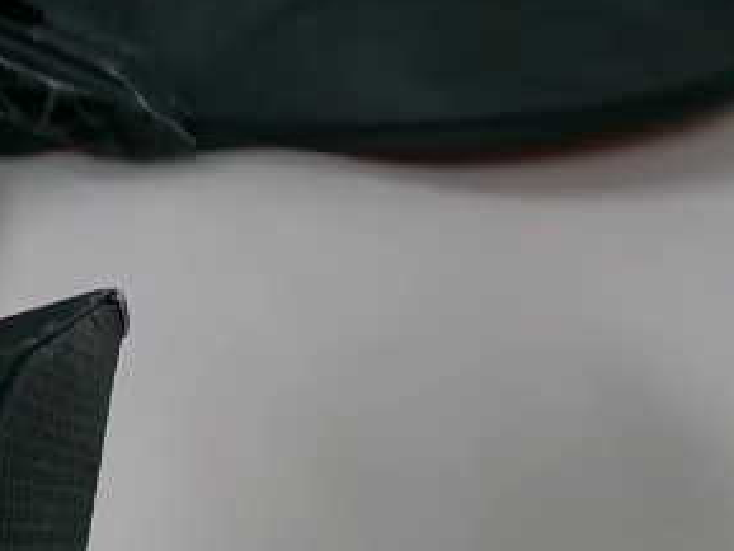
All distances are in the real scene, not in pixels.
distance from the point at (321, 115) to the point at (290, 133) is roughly 1.0 cm
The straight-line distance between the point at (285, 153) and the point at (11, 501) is 21.7 cm.
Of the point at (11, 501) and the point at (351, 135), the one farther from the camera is the point at (351, 135).
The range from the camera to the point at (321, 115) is 28.6 cm.
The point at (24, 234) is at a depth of 26.9 cm.
